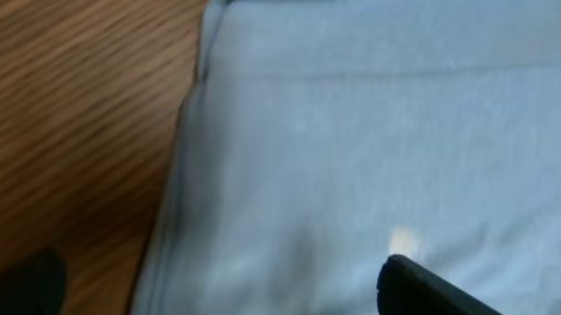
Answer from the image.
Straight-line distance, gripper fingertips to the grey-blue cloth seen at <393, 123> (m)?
around 0.098 metres
